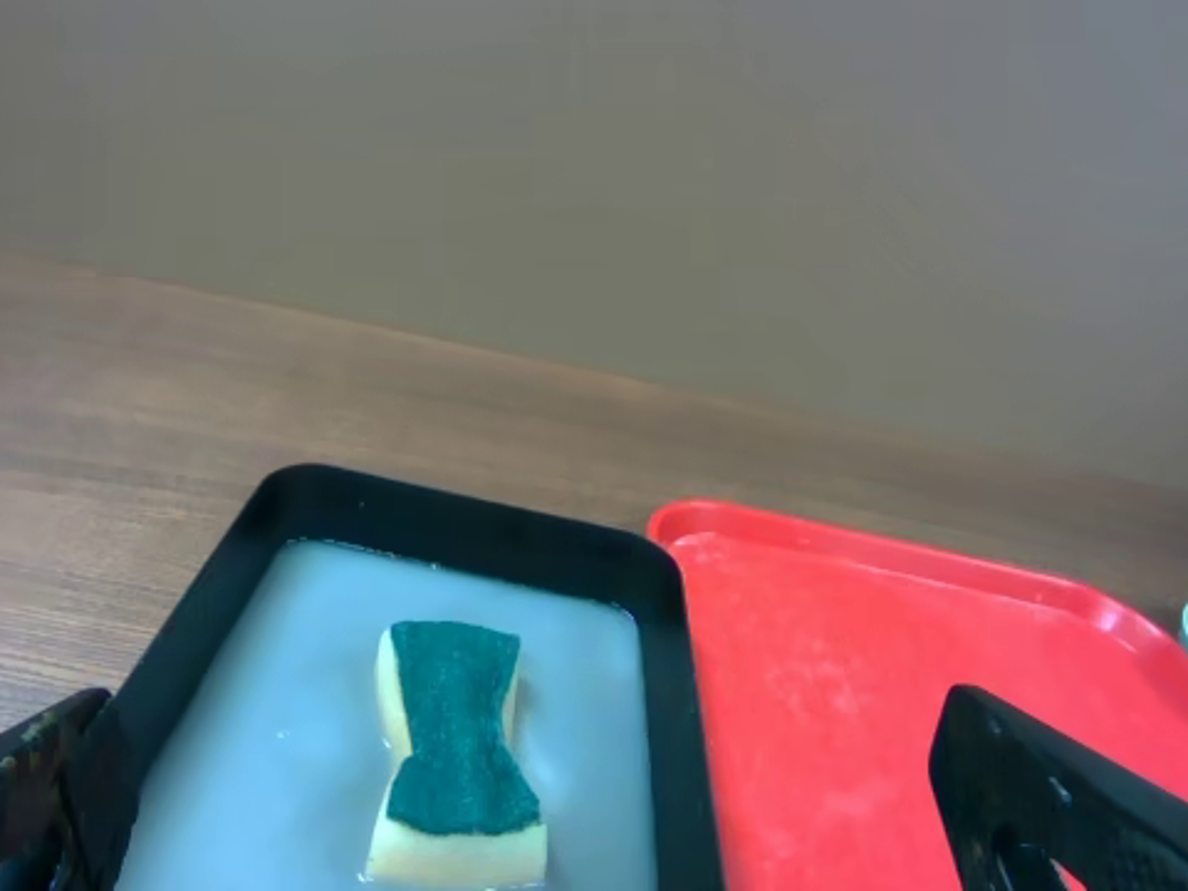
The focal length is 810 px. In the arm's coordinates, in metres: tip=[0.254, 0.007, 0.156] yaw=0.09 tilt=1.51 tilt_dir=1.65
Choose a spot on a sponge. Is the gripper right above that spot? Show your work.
Sponge: at (459, 832)
Where the gripper would land: below the image
Error right in the image ≈ 0.008 m
Error up in the image ≈ 0.082 m
Image right, in the arm's axes = (cos(yaw), sin(yaw)) = (cos(0.09), sin(0.09)) = (0.996, 0.090)
Image up, in the arm's axes = (-sin(yaw), cos(yaw)) = (-0.090, 0.996)
Move = error right * image right + error up * image up = 0.008 * (0.996, 0.090) + 0.082 * (-0.090, 0.996) = (0.001, 0.082) m
Goal = tip + move = (0.254, 0.007) + (0.001, 0.082) = (0.255, 0.089) m
Distance to move = sqrt(0.001^2 + 0.082^2) = 0.082 m
Lined up (within 0.02 m)? 0.082 >= 0.02, so no
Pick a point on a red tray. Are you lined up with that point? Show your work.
Red tray: at (847, 619)
Where the gripper would land: below the image
Error right in the image ≈ 0.200 m
Error up in the image ≈ 0.249 m
Image right, in the arm's axes = (cos(yaw), sin(yaw)) = (cos(0.09), sin(0.09)) = (0.996, 0.090)
Image up, in the arm's axes = (-sin(yaw), cos(yaw)) = (-0.090, 0.996)
Move = error right * image right + error up * image up = 0.200 * (0.996, 0.090) + 0.249 * (-0.090, 0.996) = (0.177, 0.266) m
Goal = tip + move = (0.254, 0.007) + (0.177, 0.266) = (0.431, 0.273) m
Distance to move = sqrt(0.177^2 + 0.266^2) = 0.320 m
Lined up (within 0.02 m)? 0.320 >= 0.02, so no
